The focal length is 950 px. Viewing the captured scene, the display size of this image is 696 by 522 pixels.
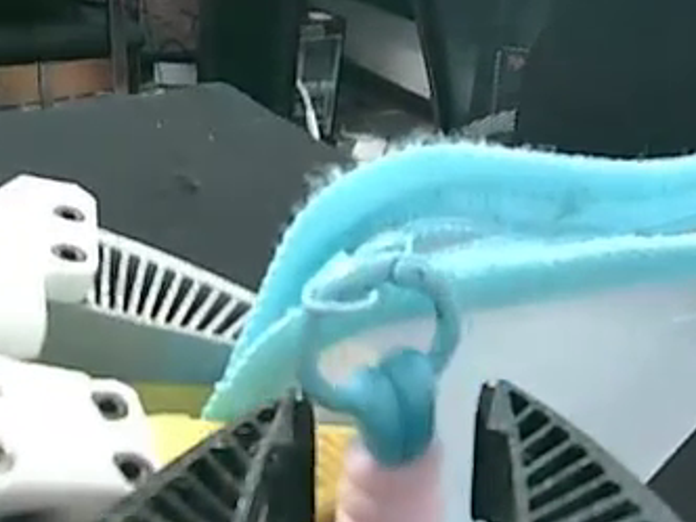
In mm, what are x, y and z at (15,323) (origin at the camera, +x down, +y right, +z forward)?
(8, -41, 120)

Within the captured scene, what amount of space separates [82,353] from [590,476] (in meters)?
0.082

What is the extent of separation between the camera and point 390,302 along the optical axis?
133 mm

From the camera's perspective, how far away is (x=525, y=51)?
30.08 inches

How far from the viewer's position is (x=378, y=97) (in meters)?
2.407

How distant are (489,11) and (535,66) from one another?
6.3cm

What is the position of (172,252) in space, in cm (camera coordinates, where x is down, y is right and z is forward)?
(-0.4, -9.2, 50.4)

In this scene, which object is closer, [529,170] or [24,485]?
[24,485]

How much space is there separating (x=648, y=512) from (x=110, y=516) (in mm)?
55

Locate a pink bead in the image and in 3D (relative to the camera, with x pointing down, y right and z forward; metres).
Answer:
[386, 520], at (0.037, 0.006, 0.136)

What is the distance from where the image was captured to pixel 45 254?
0.136 m

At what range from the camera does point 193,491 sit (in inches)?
4.04

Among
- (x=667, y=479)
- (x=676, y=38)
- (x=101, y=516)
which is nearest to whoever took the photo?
(x=101, y=516)

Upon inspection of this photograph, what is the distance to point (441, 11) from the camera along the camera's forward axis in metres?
0.843

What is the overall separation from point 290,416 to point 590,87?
648 mm

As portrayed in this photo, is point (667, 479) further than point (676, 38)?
No

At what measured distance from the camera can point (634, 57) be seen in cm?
67.3

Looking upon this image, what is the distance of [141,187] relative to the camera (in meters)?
0.563
